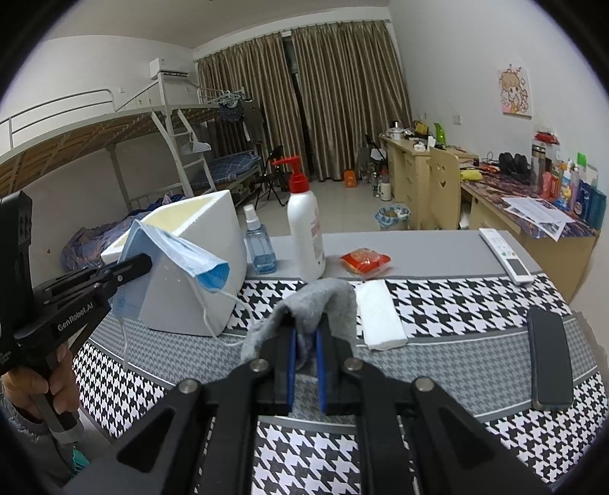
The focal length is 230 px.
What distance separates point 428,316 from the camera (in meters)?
0.278

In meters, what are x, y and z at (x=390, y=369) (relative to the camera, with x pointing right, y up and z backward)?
(0.096, -0.124, -0.229)

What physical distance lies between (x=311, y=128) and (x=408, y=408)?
381.0 centimetres

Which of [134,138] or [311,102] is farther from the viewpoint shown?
[311,102]

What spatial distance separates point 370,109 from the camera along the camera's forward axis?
9.620ft

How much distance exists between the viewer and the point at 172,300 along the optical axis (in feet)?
0.898

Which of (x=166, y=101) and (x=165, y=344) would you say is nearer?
(x=165, y=344)

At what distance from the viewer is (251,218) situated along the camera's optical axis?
382mm

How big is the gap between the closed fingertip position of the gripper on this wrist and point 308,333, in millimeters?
25

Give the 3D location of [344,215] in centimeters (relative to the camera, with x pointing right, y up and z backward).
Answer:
(41.5, 46.1, -242.1)

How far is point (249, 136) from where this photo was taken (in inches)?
121.55

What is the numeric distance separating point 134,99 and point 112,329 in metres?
3.172

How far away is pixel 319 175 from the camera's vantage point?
3673mm

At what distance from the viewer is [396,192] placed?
2458mm

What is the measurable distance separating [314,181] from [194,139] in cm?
231.4

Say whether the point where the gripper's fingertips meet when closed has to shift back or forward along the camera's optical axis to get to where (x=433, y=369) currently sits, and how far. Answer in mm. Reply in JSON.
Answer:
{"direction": "forward", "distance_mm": 84}

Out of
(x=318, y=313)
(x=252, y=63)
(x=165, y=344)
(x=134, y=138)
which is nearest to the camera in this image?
(x=318, y=313)

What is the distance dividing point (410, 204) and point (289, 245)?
167.9cm

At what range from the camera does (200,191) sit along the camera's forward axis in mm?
2528

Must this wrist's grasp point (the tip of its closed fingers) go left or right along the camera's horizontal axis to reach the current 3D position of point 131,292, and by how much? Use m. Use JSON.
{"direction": "left", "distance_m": 0.156}

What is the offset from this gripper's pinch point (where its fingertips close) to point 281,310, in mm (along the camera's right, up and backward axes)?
(-11, 14, 28)

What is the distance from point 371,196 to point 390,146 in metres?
0.702

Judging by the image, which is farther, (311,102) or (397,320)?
(311,102)

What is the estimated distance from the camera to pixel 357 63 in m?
2.527

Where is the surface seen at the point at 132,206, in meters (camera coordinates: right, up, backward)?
(-1.986, 0.607, -2.102)

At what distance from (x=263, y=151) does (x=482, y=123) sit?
3242 mm

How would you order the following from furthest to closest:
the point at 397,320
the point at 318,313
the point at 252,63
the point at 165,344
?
the point at 252,63 → the point at 165,344 → the point at 397,320 → the point at 318,313
